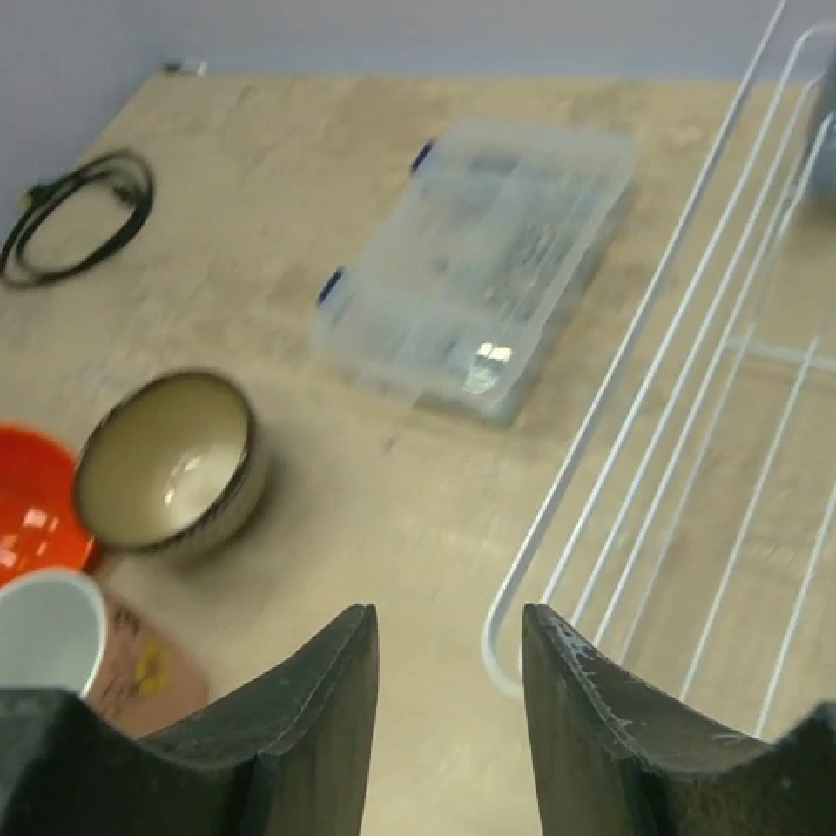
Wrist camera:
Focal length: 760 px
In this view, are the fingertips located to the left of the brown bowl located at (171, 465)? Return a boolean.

False

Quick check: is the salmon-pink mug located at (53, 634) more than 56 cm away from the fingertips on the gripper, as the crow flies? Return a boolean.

False

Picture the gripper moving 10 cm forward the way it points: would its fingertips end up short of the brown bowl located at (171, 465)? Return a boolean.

True

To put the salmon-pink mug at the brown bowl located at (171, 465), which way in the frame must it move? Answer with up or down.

up

